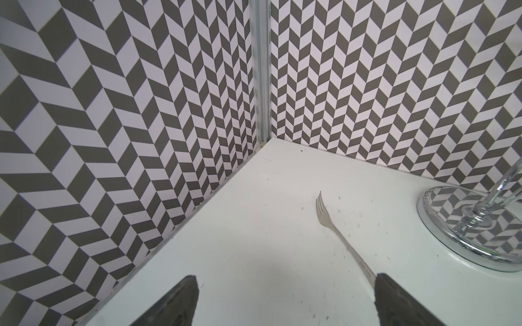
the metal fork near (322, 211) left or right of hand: right
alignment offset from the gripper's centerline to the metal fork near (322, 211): right 79 mm; down 104 mm
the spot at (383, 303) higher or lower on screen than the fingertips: lower
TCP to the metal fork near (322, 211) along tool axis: 184 mm
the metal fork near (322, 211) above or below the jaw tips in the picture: above
